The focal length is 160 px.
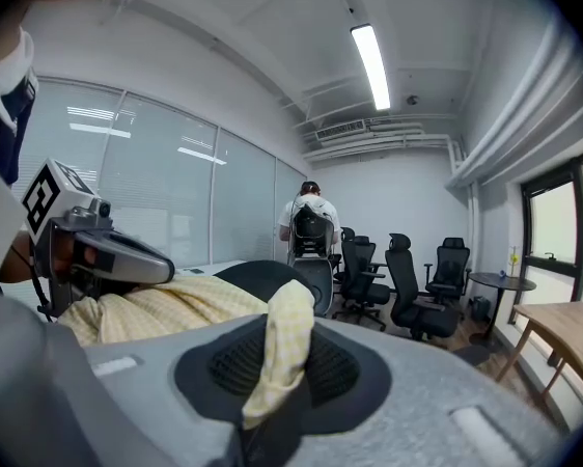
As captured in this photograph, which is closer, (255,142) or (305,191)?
(305,191)

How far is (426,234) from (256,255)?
3.150m

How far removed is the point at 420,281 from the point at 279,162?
356.2cm

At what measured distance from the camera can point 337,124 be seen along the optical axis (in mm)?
2624

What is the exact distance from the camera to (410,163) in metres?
2.660

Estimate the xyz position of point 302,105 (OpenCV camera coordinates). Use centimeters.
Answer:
(23.8, -246.0, 256.0)

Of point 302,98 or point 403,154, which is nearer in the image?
point 302,98

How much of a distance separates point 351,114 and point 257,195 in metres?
2.636

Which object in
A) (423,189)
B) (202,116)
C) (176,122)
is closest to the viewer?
(176,122)

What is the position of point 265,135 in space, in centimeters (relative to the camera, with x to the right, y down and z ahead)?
(-43.7, -169.6, 244.9)

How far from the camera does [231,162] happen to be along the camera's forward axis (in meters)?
1.953

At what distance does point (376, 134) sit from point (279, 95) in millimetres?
1970

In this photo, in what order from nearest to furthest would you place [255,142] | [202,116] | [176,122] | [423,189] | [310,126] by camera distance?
1. [176,122]
2. [202,116]
3. [255,142]
4. [423,189]
5. [310,126]

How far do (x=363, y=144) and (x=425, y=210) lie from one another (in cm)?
174.0

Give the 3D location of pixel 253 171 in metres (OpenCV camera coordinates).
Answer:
(-0.574, -0.956, 2.295)

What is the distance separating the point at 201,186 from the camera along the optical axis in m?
1.628

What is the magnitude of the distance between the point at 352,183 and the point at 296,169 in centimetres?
128.5

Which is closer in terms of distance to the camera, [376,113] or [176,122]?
[176,122]

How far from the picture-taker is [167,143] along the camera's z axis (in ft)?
4.093

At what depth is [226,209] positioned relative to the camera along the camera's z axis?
6.306 feet

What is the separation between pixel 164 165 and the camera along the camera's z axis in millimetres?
1259

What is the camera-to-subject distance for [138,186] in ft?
3.518

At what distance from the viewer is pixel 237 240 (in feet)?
6.809
